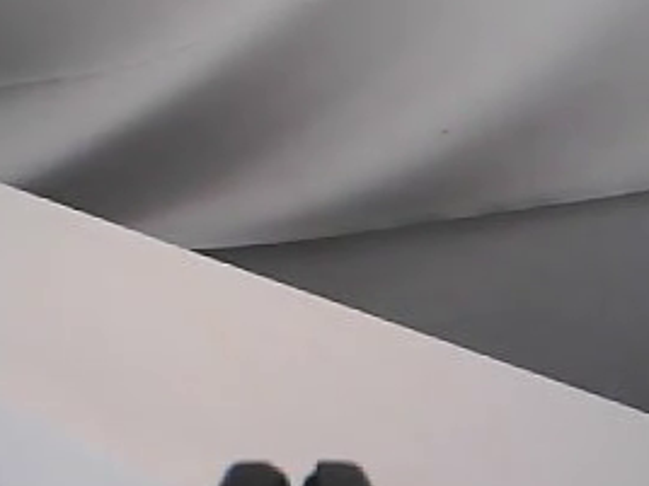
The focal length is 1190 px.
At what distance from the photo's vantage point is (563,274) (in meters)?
1.014

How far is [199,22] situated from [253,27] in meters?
0.057

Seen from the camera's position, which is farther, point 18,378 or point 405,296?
point 405,296

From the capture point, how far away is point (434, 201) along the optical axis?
3.435 ft

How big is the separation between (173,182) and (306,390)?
0.544 metres

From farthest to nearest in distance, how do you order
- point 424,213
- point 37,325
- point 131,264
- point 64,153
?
1. point 64,153
2. point 424,213
3. point 131,264
4. point 37,325

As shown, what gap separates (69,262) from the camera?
794 mm

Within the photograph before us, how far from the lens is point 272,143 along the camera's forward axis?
1.109 m

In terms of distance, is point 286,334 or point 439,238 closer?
point 286,334

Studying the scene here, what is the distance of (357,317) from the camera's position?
30.75 inches

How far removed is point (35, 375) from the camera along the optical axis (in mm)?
629

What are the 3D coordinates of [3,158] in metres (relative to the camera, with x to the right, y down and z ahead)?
(-0.342, -0.090, 1.264)

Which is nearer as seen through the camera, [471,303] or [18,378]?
[18,378]

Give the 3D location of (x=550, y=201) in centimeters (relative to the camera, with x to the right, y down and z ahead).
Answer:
(18.7, -3.4, 100.1)

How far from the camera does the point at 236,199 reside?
1.145m

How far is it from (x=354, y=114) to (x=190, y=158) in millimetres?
186

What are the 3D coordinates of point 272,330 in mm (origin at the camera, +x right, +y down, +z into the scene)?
(-33, 54, 741)

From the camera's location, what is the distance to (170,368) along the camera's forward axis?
0.665 metres

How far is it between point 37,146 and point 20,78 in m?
0.071

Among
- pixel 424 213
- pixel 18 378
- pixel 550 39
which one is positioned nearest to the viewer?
pixel 18 378

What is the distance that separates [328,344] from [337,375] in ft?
0.138

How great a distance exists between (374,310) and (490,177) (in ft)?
0.581

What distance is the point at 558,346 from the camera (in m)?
1.034
